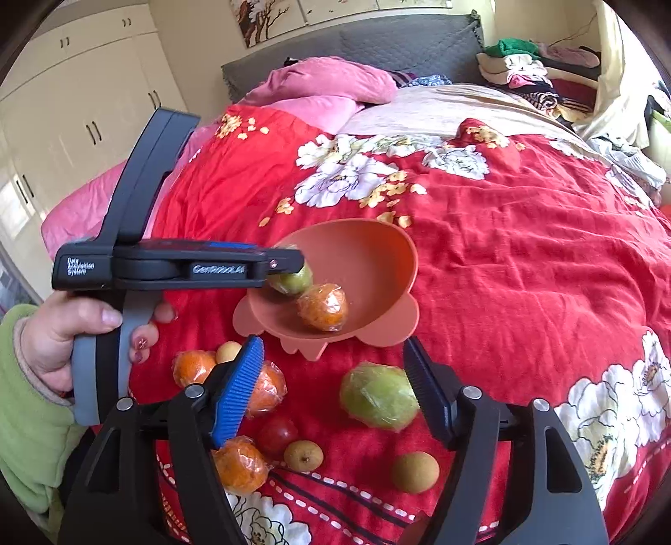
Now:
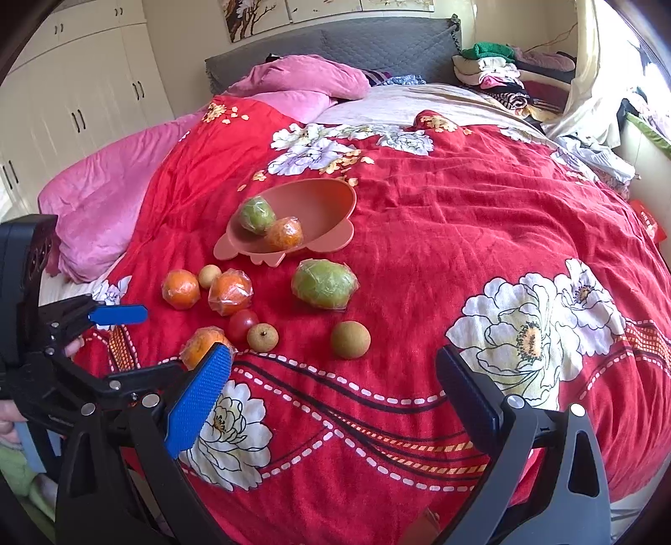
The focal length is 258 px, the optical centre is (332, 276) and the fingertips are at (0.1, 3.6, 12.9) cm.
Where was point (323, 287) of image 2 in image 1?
[385, 414]
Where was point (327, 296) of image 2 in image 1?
[389, 423]
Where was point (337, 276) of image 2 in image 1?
[403, 398]
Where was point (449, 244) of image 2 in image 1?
[534, 330]
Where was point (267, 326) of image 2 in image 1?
[309, 446]
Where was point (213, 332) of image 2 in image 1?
[242, 448]
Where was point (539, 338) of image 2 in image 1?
[609, 452]
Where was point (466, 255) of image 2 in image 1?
[554, 347]
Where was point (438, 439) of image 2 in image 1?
out of view
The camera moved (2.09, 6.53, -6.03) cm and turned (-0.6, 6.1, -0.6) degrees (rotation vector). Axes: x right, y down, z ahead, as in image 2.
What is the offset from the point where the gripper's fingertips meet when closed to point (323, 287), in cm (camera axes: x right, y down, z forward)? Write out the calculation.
Same point in image 1: (385, 414)
Lens distortion: too large to triangulate
Depth by eye ~ 18.7 cm
Right of the camera = (x - centre x) * depth / focal length = (323 - 332) * 18.7 / 258 = -0.7 cm
Down from the camera = (y - centre y) * depth / focal length = (287 - 276) * 18.7 / 258 = 0.8 cm
From the fingertips = (right, down, depth) - fingertips = (-0.7, 0.8, 18.7) - (0.1, 3.6, 12.9) = (-0.8, -2.8, 5.8) cm
Between the fingers? no
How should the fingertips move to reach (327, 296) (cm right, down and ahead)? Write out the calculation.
Same point in image 1: (389, 423)
Lens distortion: too large to triangulate
Depth by eye ~ 18.7 cm
Right of the camera = (x - centre x) * depth / focal length = (327 - 332) * 18.7 / 258 = -0.4 cm
Down from the camera = (y - centre y) * depth / focal length = (296 - 276) * 18.7 / 258 = 1.4 cm
From the fingertips = (right, down, depth) - fingertips = (-0.4, 1.4, 18.7) - (0.1, 3.6, 12.9) = (-0.5, -2.2, 5.8) cm
Between the fingers? no
